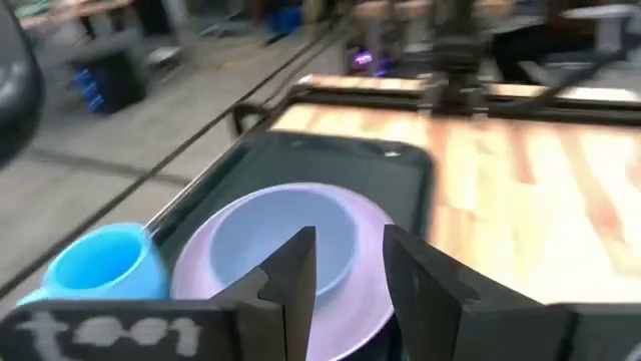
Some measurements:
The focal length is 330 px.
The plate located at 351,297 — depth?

Approximately 0.34 m.

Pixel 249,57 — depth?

Approximately 4.17 m.

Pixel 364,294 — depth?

Approximately 0.34 m.

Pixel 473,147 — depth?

Approximately 0.57 m.

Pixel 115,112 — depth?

Approximately 3.04 m.

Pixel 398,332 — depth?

Approximately 0.31 m.

